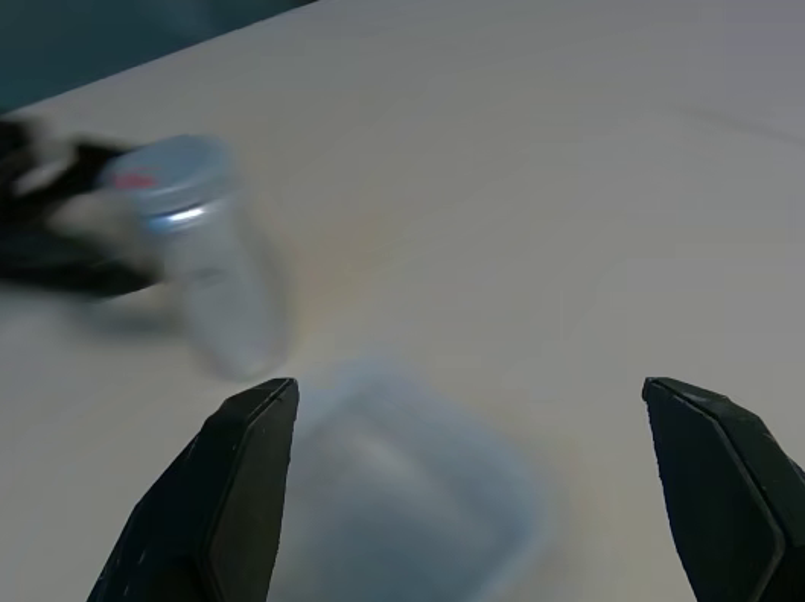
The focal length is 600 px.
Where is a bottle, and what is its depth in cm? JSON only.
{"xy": [177, 181], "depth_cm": 25.1}
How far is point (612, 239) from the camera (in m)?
0.38
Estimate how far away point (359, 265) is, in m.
0.39
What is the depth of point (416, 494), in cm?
25.9
